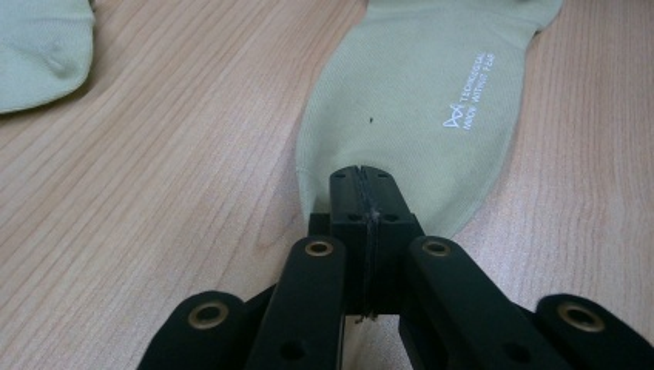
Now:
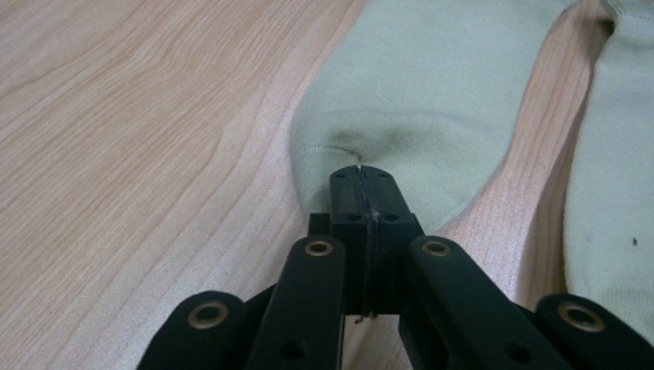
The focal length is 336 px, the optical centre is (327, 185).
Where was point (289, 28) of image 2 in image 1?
out of view
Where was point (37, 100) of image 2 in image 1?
out of view
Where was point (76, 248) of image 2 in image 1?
out of view
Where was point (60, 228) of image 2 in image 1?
out of view
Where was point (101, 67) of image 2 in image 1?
out of view
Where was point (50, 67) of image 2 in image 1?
out of view
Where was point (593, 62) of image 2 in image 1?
out of view
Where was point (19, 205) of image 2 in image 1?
out of view
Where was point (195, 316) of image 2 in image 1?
on the gripper
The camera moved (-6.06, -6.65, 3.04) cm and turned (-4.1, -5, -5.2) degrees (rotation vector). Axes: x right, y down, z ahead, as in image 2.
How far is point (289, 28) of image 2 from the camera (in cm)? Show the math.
Same point in image 1: out of view, so can't triangulate
Estimated depth ≈ 15.3 cm
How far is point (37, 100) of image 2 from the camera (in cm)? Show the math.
Same point in image 1: out of view, so can't triangulate
Estimated depth ≈ 14.0 cm
